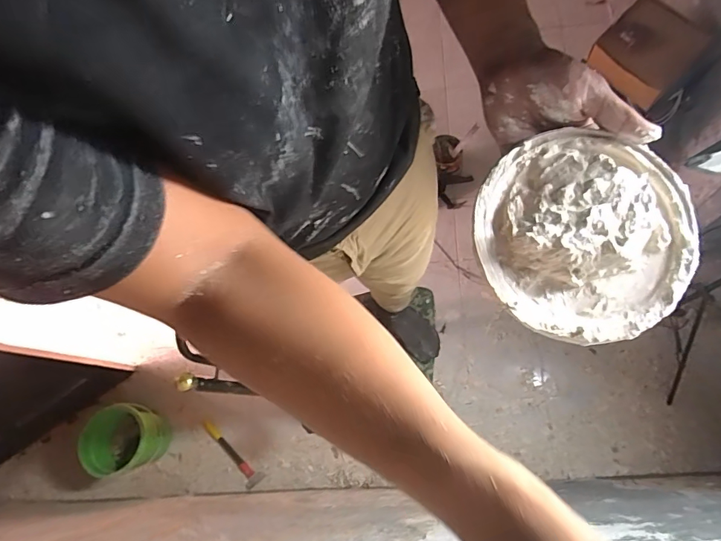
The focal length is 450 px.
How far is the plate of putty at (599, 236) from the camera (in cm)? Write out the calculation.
Endpoints: (473, 236), (699, 236)
True size ≈ 18.7 cm
Apparent size = 699 - 473 = 226 px
Distance from the camera = focal length × true size / apparent size = 450 × 18.7 / 226 = 37.2 cm
